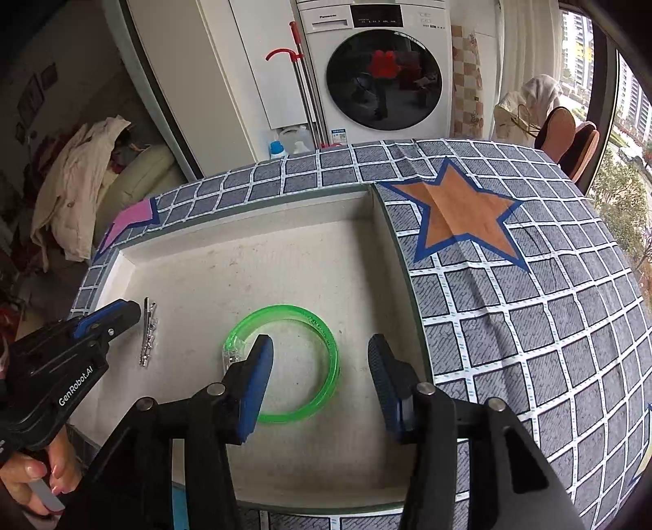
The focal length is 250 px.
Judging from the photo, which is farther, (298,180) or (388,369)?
(298,180)

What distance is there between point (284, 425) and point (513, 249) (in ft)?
0.728

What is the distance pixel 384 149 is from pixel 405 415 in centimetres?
29.5

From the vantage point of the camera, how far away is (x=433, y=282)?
0.168 metres

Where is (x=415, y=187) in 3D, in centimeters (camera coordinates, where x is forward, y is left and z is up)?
(22.7, -9.6, 9.1)

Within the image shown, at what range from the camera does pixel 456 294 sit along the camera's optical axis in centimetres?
15.8

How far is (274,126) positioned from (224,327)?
3.855ft

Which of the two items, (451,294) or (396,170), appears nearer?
(451,294)

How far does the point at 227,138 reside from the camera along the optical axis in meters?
0.798

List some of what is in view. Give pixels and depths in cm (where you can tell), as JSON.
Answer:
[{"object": "green bangle", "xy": [285, 362]}, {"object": "tray", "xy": [390, 244], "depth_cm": 16.0}, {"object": "hair clip", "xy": [149, 332], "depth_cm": 17.9}, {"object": "washing machine", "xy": [383, 65]}]

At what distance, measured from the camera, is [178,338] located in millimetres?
176

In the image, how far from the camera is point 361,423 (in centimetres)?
12.4

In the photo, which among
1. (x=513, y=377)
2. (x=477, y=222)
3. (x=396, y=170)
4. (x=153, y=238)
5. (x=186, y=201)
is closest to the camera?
(x=513, y=377)

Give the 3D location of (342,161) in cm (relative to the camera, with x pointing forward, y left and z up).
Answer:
(27.4, -2.8, 13.8)

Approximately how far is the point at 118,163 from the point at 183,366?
1053mm

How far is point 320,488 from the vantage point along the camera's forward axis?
10.5 cm

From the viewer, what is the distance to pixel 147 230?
0.289m

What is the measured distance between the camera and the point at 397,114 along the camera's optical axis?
2.947 ft
